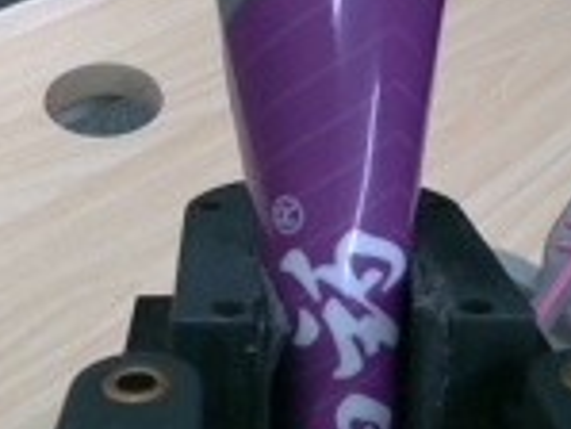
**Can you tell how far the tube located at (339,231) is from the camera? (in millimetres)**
About 85 mm

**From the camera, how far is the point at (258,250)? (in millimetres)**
About 90 mm

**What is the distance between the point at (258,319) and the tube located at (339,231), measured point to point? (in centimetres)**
About 1.3 cm

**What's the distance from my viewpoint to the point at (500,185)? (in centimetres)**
About 33.4 cm

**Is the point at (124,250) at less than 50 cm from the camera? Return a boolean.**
True

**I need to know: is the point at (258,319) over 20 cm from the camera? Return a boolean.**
False

